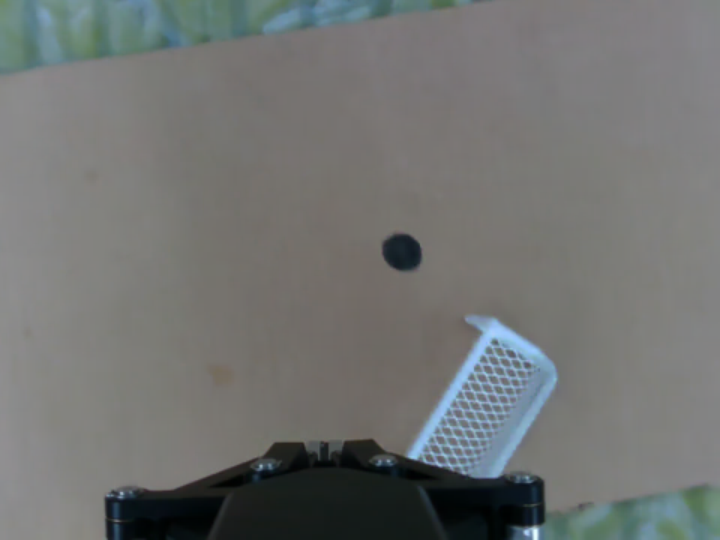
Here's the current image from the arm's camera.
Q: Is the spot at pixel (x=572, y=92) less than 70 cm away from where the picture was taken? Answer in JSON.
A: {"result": true}
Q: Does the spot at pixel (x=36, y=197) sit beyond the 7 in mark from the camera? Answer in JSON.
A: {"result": true}
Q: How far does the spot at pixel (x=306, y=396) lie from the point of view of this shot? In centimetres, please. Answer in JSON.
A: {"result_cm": 37.8}
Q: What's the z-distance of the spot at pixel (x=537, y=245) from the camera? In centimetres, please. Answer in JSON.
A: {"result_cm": 38.5}
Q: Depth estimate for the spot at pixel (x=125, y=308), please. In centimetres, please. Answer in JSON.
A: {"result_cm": 37.5}
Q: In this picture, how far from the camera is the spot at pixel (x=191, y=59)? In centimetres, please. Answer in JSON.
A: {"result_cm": 38.4}
